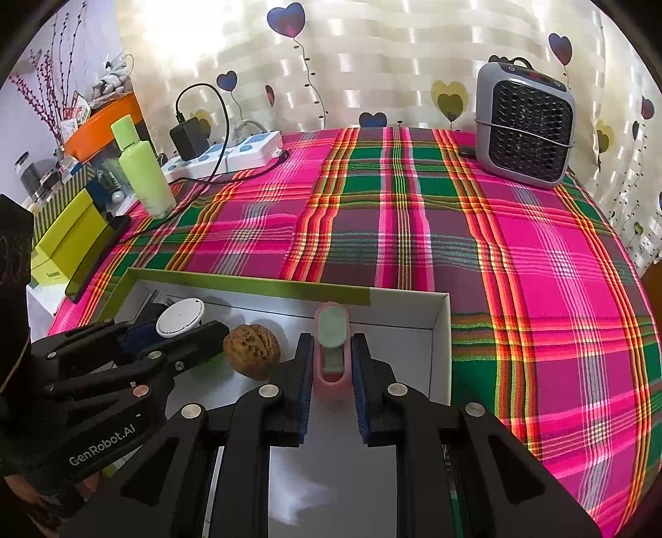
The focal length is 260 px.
Q1. How far is the brown walnut at 251,351 from me, looking through this camera? Roughly is fine.
A1. The depth is 12cm.

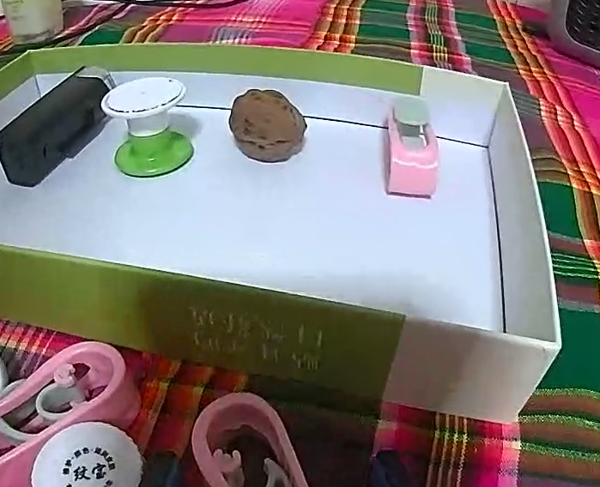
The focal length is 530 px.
Q2. How far is the spot at 166,400 from me, looking through this camera? Roughly is fine.
A2. The depth is 13cm.

